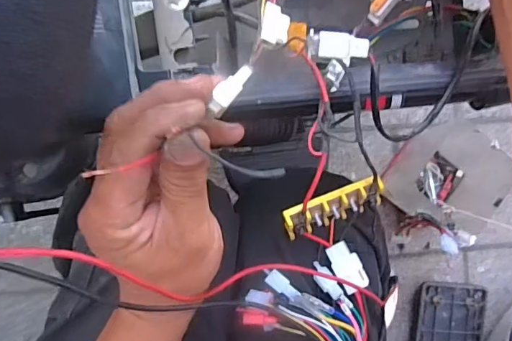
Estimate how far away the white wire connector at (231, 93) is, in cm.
25.5
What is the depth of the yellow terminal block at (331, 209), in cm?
36.9
